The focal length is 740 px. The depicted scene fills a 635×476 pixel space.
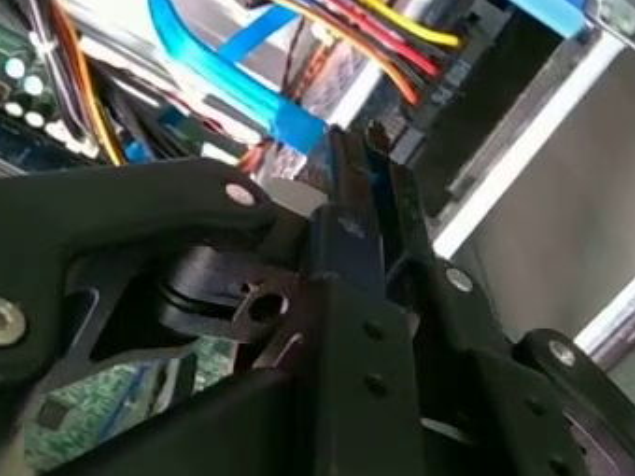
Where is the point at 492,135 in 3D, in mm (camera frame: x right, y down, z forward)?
(40, -24, 172)

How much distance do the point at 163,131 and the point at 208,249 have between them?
6.65 inches

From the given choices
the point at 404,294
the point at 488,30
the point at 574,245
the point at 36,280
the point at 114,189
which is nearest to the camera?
the point at 36,280

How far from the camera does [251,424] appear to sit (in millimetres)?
82

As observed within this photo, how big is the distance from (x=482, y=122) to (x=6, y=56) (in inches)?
8.51

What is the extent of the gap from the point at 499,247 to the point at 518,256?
17mm

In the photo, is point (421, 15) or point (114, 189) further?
point (421, 15)

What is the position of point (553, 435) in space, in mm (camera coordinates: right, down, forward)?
(29, 24, 92)

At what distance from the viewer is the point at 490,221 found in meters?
0.31

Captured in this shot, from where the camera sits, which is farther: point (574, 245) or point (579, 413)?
point (574, 245)

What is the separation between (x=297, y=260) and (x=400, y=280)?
0.071ft

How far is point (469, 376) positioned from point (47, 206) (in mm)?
60

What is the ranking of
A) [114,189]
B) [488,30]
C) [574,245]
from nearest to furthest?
1. [114,189]
2. [488,30]
3. [574,245]

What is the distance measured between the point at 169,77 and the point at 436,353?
0.19 meters

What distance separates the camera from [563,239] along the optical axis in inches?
9.95

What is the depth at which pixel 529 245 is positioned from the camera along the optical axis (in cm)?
27.2

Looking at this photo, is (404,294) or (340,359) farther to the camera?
(404,294)

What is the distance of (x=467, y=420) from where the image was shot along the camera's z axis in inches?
3.87

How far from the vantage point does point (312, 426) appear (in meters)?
0.08

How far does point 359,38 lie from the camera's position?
15.6 centimetres

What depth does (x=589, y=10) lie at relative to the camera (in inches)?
6.07

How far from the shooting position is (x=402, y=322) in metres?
0.10

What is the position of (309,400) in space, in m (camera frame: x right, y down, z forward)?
(-0.001, 0.018, 0.082)
